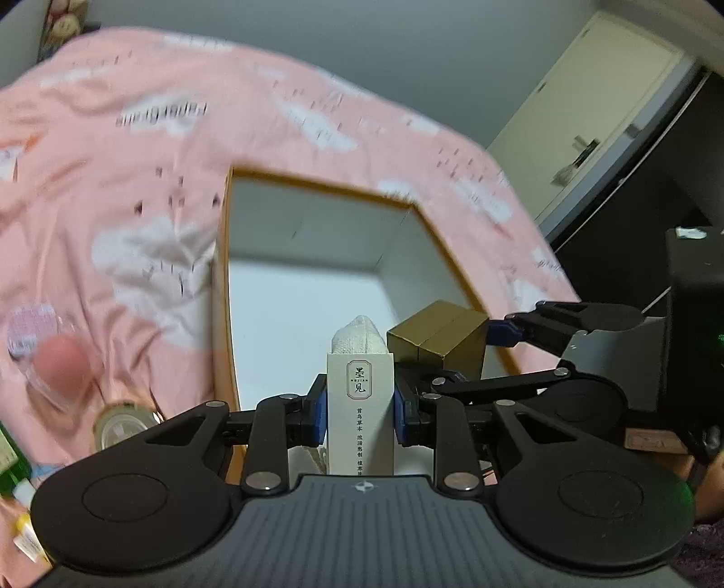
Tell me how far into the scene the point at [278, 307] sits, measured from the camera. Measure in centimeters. 32.8 centimeters or so.
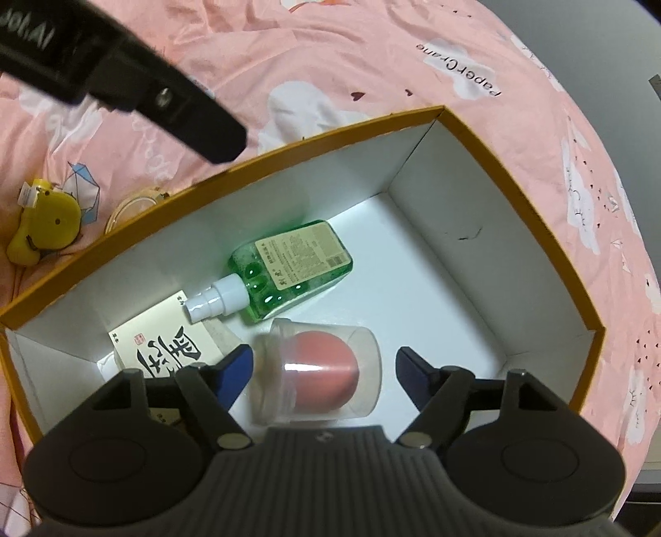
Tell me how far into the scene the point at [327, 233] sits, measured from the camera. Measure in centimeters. 21.7 centimeters or so.
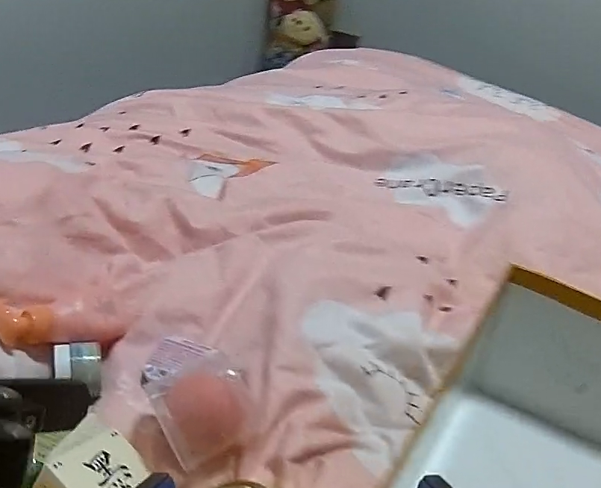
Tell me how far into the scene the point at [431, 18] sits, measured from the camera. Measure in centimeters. 201.8 centimeters or so.
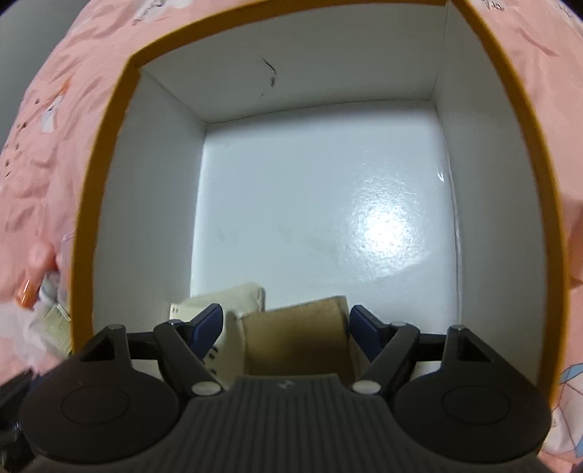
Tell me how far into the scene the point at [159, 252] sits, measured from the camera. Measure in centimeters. 17.9 centimeters or so.
